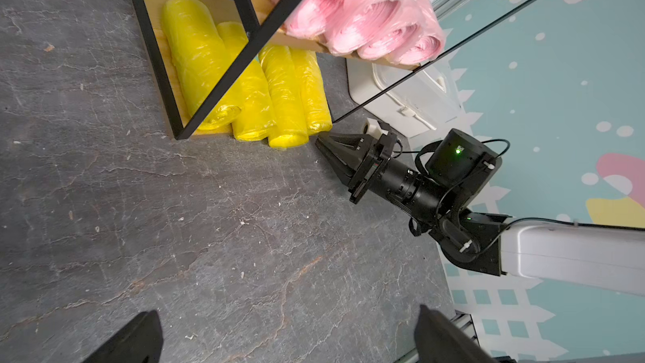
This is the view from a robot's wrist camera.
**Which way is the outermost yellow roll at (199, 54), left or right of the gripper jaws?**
left

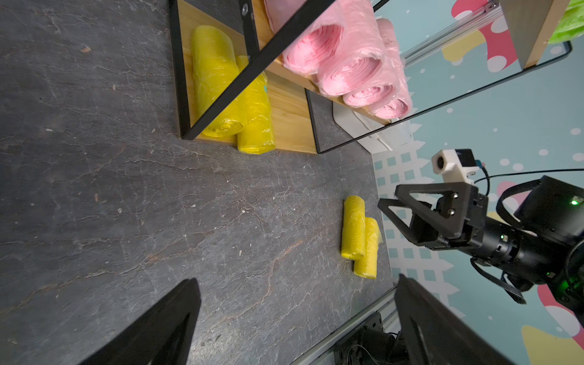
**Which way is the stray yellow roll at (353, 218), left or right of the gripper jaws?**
right

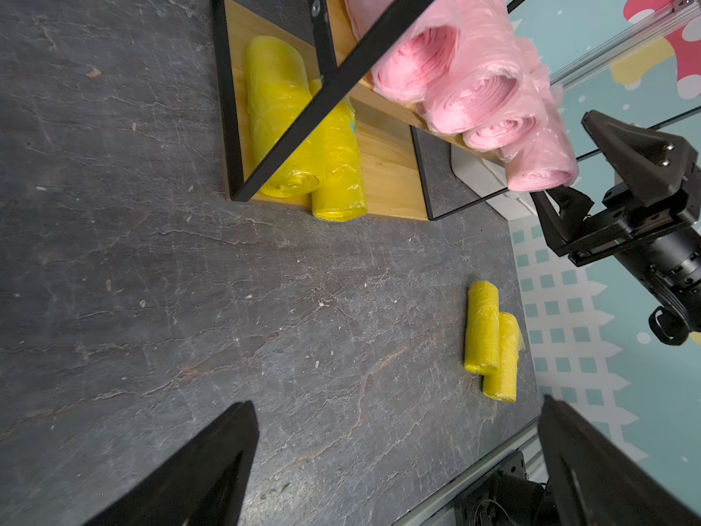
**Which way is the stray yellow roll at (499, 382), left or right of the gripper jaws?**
right

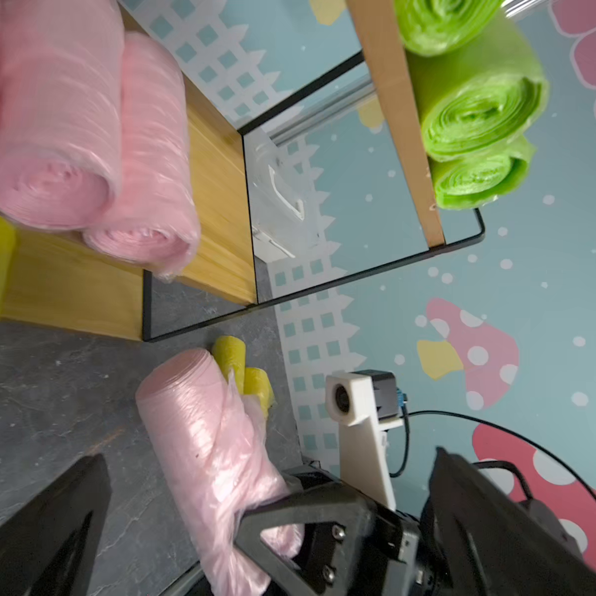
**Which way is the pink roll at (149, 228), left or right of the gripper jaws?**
left

